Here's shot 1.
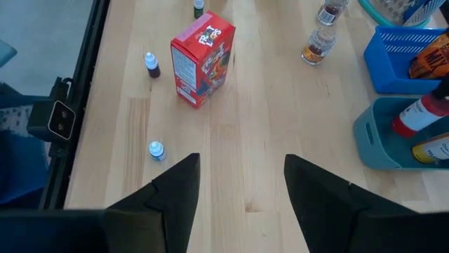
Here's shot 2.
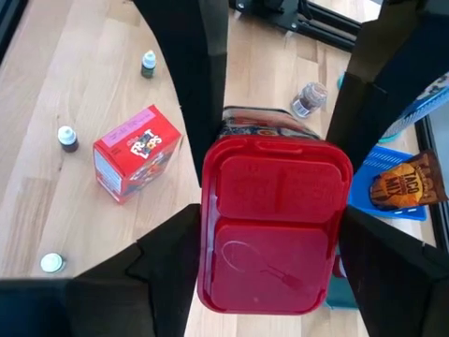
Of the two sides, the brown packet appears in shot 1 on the right.
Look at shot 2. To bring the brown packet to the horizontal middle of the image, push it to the left.
